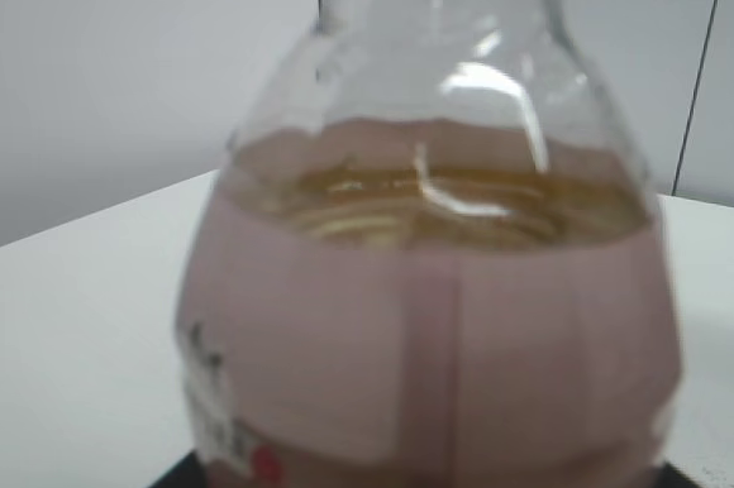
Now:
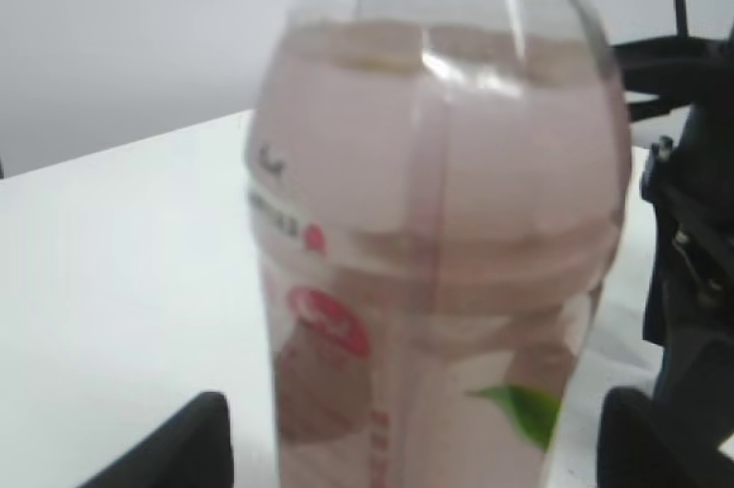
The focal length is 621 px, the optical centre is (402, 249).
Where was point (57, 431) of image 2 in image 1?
out of view
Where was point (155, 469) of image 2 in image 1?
on the gripper
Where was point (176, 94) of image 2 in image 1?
[118, 161]
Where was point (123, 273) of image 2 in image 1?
[57, 375]
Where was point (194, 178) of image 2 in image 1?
[139, 254]
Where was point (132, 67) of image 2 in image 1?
[67, 138]
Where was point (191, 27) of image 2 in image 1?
[130, 91]
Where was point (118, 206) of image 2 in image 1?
[53, 294]
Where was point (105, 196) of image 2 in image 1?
[39, 283]
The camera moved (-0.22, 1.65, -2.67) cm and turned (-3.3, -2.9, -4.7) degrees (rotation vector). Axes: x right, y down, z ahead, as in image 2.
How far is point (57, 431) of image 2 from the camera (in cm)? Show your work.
Match in image 1: out of view, so can't triangulate
Depth by eye ~ 23.3 cm
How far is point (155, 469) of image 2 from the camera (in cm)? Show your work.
Match in image 1: it moves with the camera, so can't triangulate
Depth by eye ~ 8.5 cm
